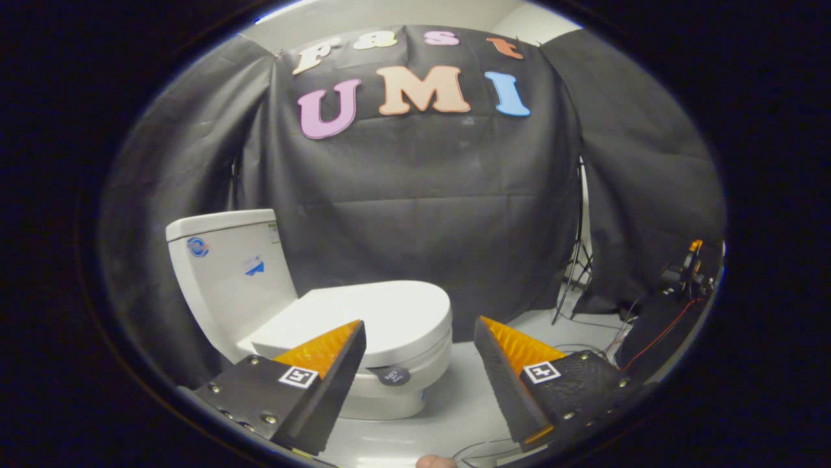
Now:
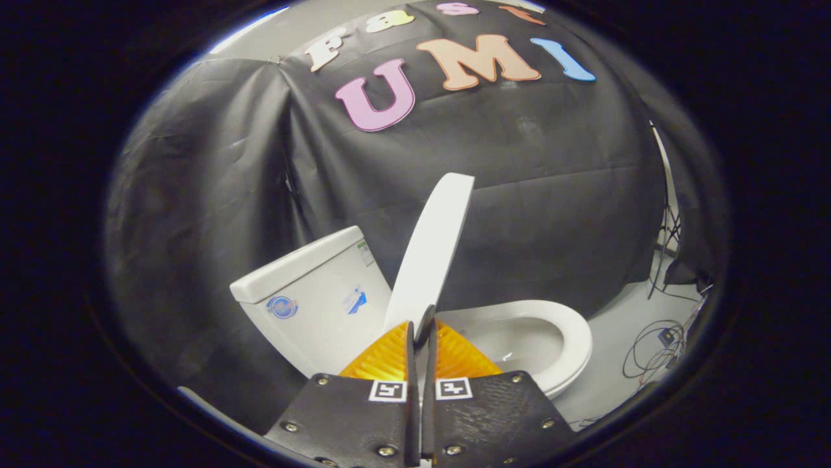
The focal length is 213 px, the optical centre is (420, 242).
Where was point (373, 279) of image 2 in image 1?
[275, 257]
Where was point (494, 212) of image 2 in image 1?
[389, 221]
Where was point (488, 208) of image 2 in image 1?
[385, 217]
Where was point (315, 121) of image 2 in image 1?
[273, 119]
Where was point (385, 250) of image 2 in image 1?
[295, 242]
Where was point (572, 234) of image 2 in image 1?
[459, 249]
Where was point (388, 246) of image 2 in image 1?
[298, 239]
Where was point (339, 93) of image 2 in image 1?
[301, 100]
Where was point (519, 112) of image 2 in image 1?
[435, 140]
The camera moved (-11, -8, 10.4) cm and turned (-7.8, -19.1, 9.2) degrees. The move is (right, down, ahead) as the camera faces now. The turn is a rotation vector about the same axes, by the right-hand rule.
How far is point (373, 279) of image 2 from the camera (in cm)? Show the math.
In image 1: (275, 257)
Lens distortion: too large to triangulate
Depth ≈ 50.0 cm
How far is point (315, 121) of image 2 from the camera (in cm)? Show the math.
In image 1: (273, 119)
Lens distortion: too large to triangulate
Depth ≈ 67.9 cm
